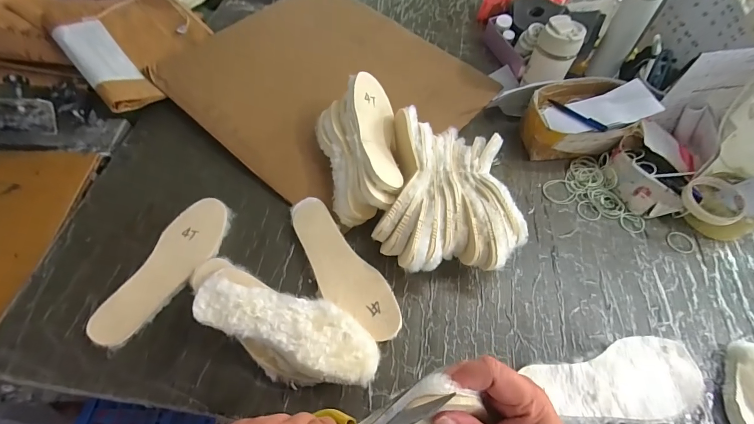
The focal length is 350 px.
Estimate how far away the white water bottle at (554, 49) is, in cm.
74.4
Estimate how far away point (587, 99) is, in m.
0.653
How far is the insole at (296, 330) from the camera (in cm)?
48.0
